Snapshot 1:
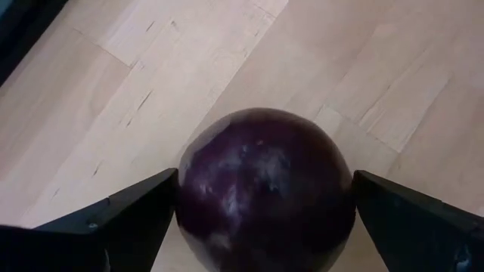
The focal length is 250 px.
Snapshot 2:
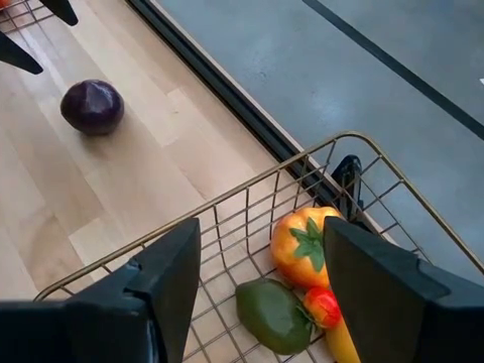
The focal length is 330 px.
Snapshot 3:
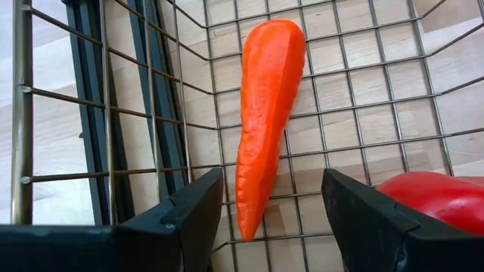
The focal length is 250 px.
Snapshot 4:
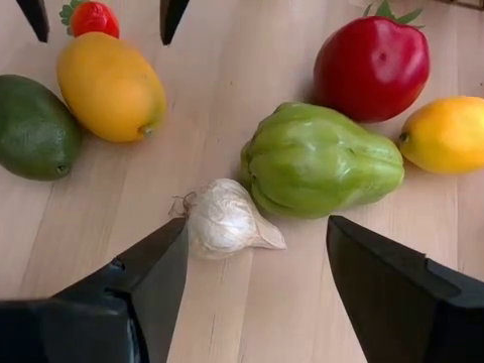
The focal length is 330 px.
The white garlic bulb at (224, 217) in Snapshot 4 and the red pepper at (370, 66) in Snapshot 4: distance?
12.4 cm
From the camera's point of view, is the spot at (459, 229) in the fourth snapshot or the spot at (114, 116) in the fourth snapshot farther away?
the spot at (459, 229) in the fourth snapshot
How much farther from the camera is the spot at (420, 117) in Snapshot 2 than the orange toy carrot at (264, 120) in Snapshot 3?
133.7 cm
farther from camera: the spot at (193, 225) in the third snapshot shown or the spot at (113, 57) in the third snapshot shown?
the spot at (113, 57) in the third snapshot shown
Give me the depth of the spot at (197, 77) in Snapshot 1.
12.8 cm
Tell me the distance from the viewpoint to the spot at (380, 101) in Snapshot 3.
17.6 cm
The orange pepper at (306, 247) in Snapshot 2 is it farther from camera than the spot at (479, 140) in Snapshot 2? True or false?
false
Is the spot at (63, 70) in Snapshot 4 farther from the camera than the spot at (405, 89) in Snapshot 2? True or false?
false
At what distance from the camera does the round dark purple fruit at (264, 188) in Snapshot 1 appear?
7.3 cm
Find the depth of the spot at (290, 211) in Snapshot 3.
17.8 cm
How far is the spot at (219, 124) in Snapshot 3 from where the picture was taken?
19.5 cm
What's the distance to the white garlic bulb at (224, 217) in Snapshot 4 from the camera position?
18.0 cm
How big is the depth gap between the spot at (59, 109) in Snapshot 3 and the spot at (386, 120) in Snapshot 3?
4.4 cm
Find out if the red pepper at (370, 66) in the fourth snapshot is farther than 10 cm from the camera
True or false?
true
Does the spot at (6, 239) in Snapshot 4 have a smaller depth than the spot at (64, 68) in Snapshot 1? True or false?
false
